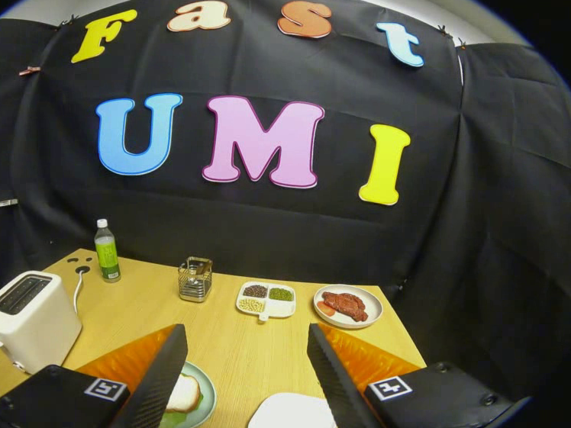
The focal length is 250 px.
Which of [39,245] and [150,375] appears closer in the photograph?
[150,375]

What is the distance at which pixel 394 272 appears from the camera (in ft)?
2.873

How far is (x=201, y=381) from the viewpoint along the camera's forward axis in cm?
31.2

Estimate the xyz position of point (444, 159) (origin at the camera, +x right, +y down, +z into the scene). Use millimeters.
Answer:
(591, -239, 766)

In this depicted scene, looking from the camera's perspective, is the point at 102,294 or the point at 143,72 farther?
the point at 143,72

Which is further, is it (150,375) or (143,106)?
(143,106)

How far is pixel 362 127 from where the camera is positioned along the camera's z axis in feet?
2.352

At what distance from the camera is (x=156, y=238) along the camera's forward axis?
759 mm

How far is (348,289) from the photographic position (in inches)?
26.81

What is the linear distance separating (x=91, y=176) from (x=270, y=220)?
26.03 inches

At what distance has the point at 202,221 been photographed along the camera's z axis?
0.758 m

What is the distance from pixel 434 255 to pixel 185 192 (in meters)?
0.933

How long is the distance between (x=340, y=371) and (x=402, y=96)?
35.30 inches

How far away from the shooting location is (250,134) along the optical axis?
0.696 metres

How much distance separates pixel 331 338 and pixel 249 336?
0.440 meters

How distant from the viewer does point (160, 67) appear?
0.606 metres

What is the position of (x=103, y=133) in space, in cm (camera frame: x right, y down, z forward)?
(-59.8, -33.0, 64.1)

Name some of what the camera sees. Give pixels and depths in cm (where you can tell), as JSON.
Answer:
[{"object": "green-labelled bottle", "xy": [107, 251], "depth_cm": 56.2}, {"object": "wire holder", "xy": [195, 279]}, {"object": "pale green plate", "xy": [208, 403], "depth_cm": 26.8}, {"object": "white tray", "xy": [291, 420]}, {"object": "wooden table", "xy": [230, 342], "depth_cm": 45.3}, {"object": "white toaster", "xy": [28, 320]}]
